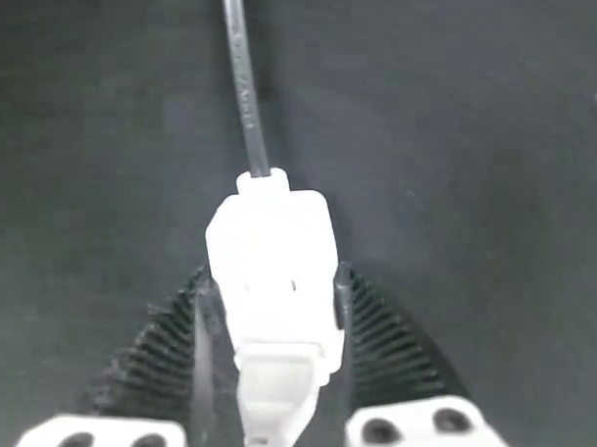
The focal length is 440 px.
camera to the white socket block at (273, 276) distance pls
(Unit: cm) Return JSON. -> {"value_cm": 11.8}
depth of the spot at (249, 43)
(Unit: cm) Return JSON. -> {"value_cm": 10.4}
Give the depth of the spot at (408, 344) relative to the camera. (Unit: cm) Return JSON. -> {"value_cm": 9.6}
